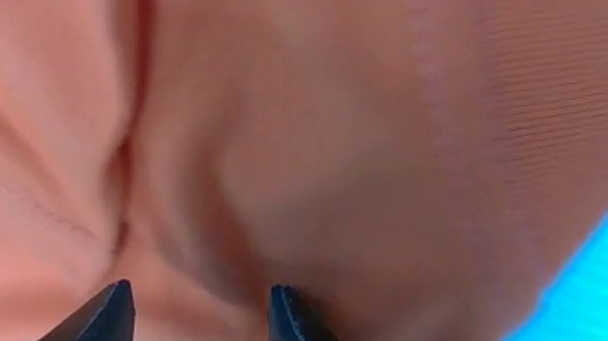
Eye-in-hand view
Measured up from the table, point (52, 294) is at 0.0 centimeters.
